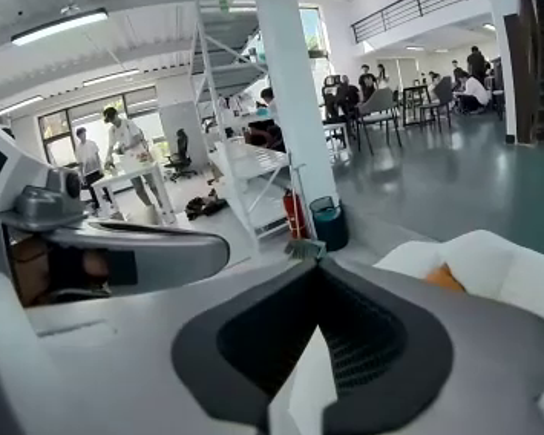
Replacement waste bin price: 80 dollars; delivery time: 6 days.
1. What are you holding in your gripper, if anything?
Nothing that I can see
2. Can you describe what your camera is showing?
I see a tilted, wide-angle view of a bright indoor workspace with a grey floor, where people stand or sit around tables and chairs, and parts of a gripper fill the foreground.
3. Which is farther away in this picture, the surface at [474, 273] or the chair at pixel [506, 271]?
The surface at [474, 273]
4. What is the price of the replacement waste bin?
The replacement waste bin costs 80 dollars.
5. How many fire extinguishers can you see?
One
